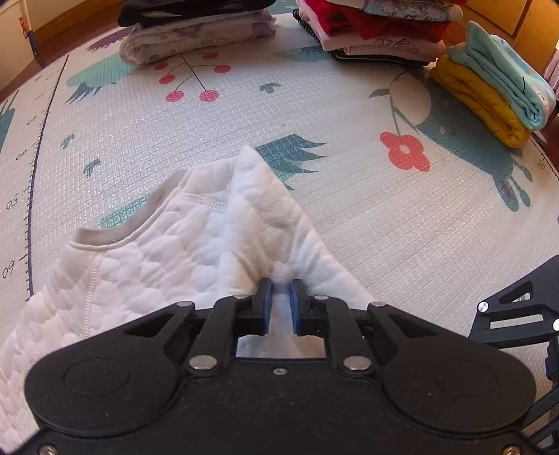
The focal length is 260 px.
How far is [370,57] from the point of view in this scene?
0.289 m

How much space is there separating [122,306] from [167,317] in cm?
8.6

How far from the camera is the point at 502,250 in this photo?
184 mm

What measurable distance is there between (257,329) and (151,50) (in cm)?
38.3

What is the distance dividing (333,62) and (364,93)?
3.02 inches

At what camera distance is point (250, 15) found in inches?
11.08

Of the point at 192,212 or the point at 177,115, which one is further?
the point at 177,115

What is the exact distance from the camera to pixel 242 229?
0.146 m

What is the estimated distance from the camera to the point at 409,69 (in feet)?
1.003

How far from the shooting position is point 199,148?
0.218m

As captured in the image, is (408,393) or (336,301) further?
(336,301)

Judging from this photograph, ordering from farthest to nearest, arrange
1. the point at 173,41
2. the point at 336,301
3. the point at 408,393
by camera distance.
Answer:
the point at 173,41 > the point at 336,301 > the point at 408,393

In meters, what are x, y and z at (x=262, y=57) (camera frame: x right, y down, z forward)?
(-0.023, -0.227, 0.293)

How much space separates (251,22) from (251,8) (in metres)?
0.027

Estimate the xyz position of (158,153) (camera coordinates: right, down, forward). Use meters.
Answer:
(-0.112, -0.068, 0.216)

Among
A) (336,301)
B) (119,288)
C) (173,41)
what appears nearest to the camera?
(336,301)

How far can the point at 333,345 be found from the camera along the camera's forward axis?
68 millimetres

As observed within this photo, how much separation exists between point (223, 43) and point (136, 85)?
0.467 ft

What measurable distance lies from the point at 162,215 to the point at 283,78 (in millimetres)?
214

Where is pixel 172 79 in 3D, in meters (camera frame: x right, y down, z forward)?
(-0.135, -0.186, 0.269)

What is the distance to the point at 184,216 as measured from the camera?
0.165m

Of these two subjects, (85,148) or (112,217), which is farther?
(85,148)

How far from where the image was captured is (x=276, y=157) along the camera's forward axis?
0.215 meters
